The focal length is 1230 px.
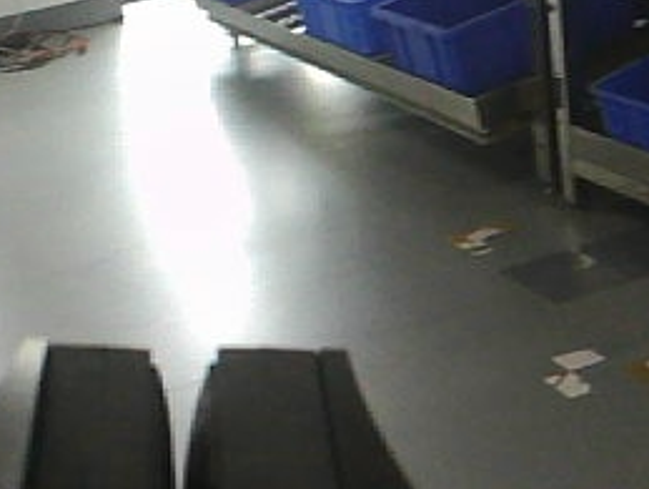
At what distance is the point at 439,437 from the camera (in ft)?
6.16

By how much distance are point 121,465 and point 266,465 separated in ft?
0.04

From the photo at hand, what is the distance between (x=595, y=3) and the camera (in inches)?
104.98

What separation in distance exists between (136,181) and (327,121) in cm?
56.7

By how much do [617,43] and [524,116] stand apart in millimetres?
251

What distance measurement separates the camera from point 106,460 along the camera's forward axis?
0.10 m

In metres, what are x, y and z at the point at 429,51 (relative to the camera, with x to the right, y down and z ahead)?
(0.225, -0.415, 2.693)

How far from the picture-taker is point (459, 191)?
9.022 feet

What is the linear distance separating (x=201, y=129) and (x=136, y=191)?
0.48 meters

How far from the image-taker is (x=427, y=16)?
114.84 inches

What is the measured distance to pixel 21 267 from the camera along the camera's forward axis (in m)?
2.63

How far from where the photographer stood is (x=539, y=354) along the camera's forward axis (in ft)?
6.79

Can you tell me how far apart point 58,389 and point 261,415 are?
0.057 ft

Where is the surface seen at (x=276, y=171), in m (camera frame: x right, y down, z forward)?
(-0.112, -0.176, 3.000)

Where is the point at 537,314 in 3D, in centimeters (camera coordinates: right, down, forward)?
(35.6, 11.6, 220.1)

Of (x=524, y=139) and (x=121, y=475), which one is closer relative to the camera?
(x=121, y=475)

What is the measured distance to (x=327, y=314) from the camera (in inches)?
89.74

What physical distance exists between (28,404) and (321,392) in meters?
0.02

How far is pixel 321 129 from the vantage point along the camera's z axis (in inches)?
129.05
